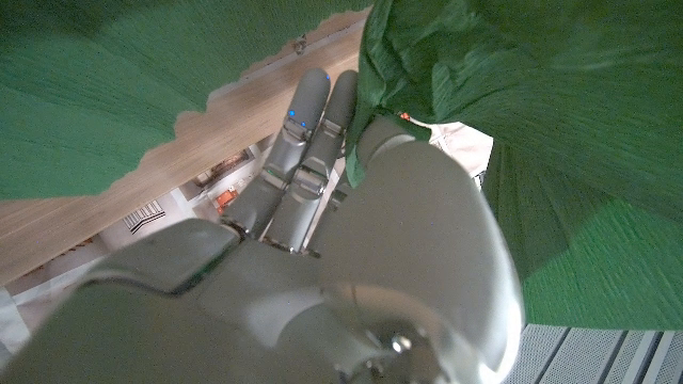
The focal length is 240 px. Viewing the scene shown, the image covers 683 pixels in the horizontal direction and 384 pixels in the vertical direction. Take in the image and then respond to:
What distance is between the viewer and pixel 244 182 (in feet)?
1.85

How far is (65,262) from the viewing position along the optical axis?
0.45 meters

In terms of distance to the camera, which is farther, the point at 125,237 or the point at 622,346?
the point at 622,346

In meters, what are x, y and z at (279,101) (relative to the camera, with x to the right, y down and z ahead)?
(-0.123, -0.168, 0.439)

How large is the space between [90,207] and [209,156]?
0.18 meters

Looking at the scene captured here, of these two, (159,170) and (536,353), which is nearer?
(159,170)

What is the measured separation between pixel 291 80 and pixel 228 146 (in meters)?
0.18

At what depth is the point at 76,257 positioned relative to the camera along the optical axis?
0.45m

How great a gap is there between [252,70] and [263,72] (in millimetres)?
20

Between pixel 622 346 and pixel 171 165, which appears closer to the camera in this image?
pixel 171 165

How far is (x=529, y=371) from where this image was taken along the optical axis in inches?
49.89

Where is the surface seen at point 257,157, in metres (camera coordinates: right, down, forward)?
(-0.212, -0.096, 0.572)

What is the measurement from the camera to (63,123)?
0.624 feet

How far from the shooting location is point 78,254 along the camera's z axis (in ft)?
1.48

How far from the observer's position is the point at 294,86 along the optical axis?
424 millimetres

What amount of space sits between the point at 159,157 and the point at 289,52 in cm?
23.5

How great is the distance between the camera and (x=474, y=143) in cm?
77.6

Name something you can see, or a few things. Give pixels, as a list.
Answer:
- paper [512, 128]
